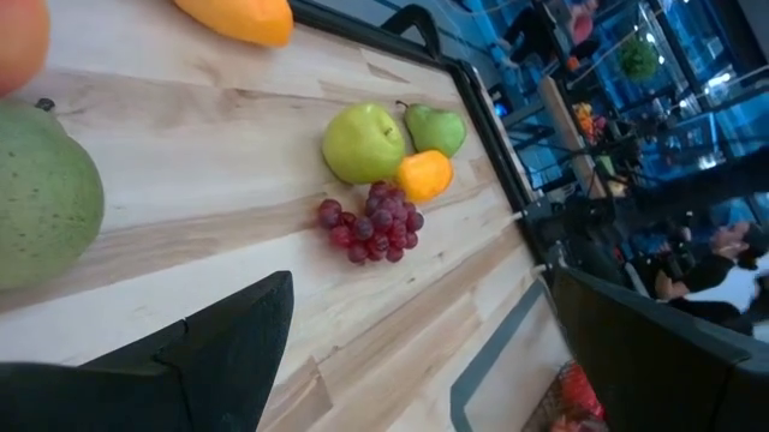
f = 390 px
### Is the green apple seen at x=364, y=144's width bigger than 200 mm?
No

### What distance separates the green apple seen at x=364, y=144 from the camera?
353 mm

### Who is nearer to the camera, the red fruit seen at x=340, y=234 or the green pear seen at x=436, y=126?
The red fruit

